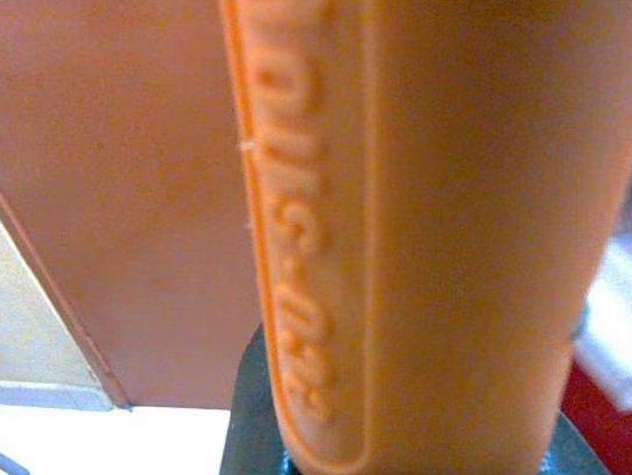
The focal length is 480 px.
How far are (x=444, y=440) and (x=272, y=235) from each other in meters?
0.035

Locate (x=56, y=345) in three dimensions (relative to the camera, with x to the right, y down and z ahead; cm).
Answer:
(-54.7, 22.8, 99.9)

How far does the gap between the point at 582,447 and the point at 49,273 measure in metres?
0.974

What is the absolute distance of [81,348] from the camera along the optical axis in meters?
0.978

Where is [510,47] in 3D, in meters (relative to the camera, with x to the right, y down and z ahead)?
(0.018, -0.017, 0.042)

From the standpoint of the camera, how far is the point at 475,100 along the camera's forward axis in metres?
0.044

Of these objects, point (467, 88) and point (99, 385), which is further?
point (99, 385)

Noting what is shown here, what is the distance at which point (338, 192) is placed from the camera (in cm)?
5.2

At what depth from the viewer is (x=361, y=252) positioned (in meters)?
0.053

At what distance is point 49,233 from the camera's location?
82.8cm

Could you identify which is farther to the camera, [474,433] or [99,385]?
[99,385]

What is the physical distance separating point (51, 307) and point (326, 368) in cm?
103.1

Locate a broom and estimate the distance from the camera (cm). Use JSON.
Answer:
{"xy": [410, 207], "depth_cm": 4.9}

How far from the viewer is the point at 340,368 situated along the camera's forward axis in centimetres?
6.1

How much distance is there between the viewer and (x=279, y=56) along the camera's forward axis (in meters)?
0.050

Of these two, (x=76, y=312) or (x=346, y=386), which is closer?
(x=346, y=386)

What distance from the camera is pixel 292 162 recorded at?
0.177ft

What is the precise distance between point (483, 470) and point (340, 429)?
2.0 centimetres
